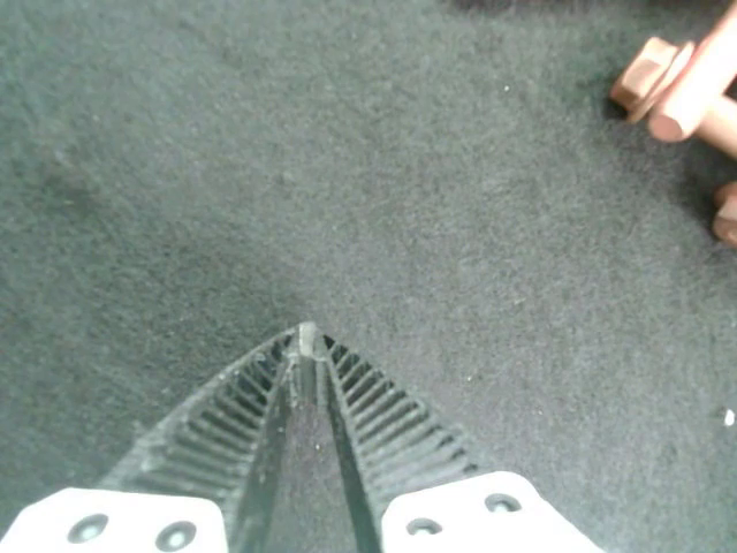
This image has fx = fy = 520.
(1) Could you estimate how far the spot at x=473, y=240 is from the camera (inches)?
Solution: 4.9
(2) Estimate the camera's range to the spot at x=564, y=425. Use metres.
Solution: 0.129
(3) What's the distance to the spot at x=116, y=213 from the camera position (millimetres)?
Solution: 116
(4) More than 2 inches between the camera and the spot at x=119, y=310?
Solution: yes
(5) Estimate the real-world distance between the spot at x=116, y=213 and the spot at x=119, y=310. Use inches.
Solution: 0.9
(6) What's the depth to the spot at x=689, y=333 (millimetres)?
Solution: 131
